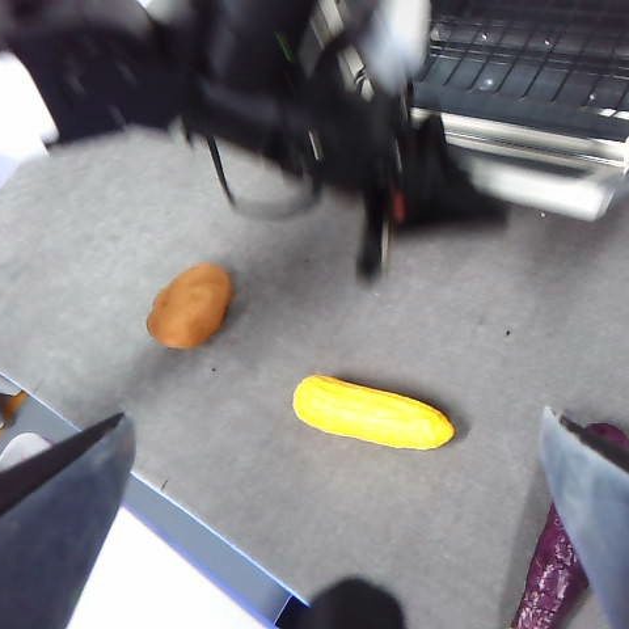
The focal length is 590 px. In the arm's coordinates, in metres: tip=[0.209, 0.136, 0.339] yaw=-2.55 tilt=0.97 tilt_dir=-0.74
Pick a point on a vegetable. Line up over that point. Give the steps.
Vegetable: at (340, 406)
Going straight down, the gripper lands at: (499, 599)
Gap right in the picture ≈ -0.101 m
Gap up in the picture ≈ 0.133 m
Picture right, in the arm's axes = (cos(yaw), sin(yaw)) = (cos(-2.55), sin(-2.55)) = (-0.830, -0.558)
Picture up, in the arm's axes = (-sin(yaw), cos(yaw)) = (0.558, -0.830)
Move = gap right · picture right + gap up · picture up = -0.101 · (-0.830, -0.558) + 0.133 · (0.558, -0.830) = (0.158, -0.054) m
Target = tip + move = (0.209, 0.136) + (0.158, -0.054) = (0.367, 0.082) m
Distance to move = √(0.158² + (-0.054)²) = 0.167 m
Lined up to begin with (within 0.02 m)? 0.167 ≥ 0.02, so no
